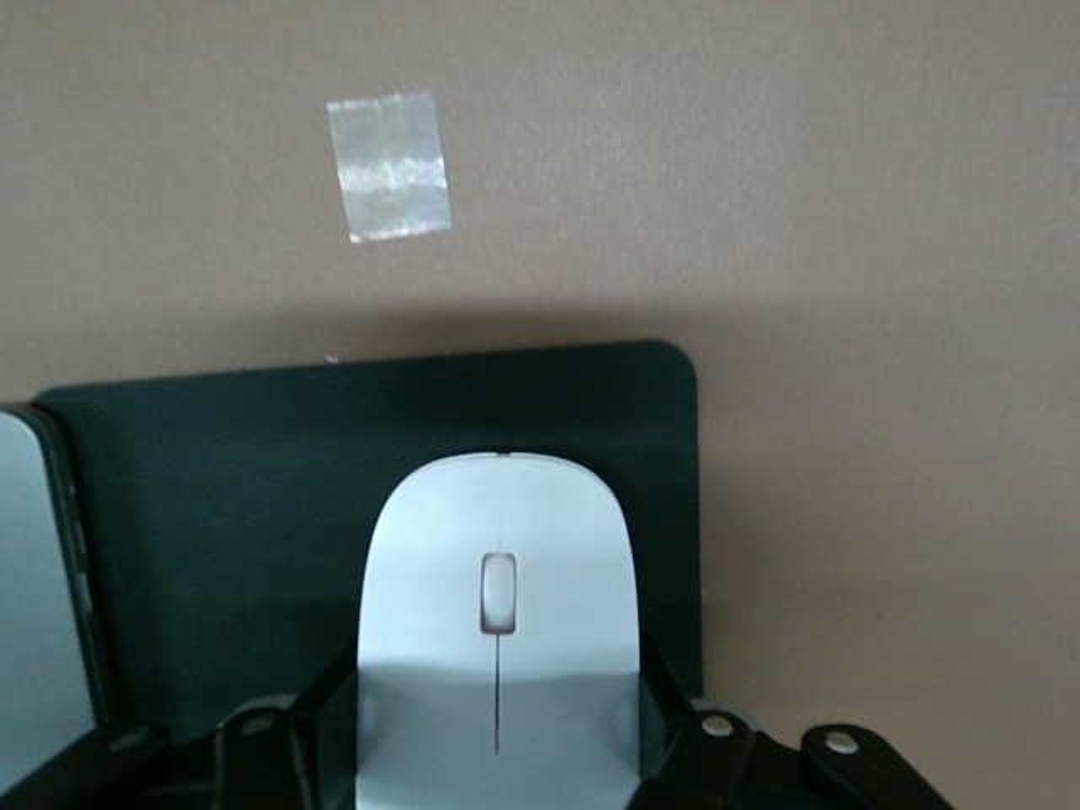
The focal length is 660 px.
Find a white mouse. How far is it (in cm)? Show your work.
Pixel: (496, 645)
Endpoints: (358, 631), (637, 631)
Apparent size = 637 − 358 = 279 px
Actual size ≈ 5.7 cm
Depth = focal length × actual size / apparent size = 660 × 5.7 / 279 = 13.5 cm
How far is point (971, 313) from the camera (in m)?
0.159
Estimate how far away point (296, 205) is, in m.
0.149
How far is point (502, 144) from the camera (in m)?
0.147
